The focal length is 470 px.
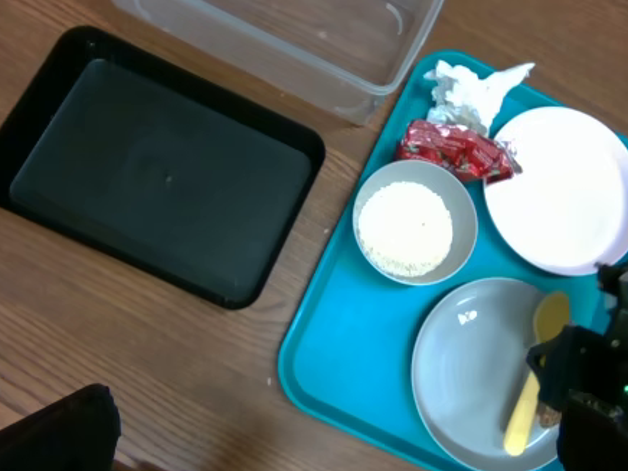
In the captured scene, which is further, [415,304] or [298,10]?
[298,10]

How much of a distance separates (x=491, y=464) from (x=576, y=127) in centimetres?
36.8

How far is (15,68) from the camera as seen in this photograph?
18.88 inches

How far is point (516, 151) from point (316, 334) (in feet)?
0.952

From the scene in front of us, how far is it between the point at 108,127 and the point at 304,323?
0.272m

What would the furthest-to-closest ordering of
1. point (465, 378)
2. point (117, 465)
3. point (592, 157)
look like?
1. point (592, 157)
2. point (465, 378)
3. point (117, 465)

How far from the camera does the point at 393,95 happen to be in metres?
0.510

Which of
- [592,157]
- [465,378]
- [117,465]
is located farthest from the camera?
[592,157]

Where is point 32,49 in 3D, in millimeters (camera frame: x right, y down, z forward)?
(-282, -186, 485)

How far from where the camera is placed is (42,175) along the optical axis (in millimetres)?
460

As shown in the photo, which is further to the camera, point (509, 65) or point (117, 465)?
point (509, 65)

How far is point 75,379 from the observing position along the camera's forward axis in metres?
0.427

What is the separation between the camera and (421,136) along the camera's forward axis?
436 mm

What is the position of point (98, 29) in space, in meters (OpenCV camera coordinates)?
(-0.208, -0.200, 0.467)

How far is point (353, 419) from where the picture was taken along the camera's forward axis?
1.429ft

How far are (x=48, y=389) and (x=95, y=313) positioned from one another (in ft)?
0.250

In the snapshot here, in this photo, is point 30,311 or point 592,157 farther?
point 592,157

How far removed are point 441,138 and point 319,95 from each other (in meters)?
0.128

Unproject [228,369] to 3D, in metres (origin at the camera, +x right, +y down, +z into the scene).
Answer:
(-0.080, 0.126, 0.440)

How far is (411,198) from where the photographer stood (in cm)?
47.0

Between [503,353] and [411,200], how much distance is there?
180 mm

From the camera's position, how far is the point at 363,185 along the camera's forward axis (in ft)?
1.444

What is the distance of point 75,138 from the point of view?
1.537 feet
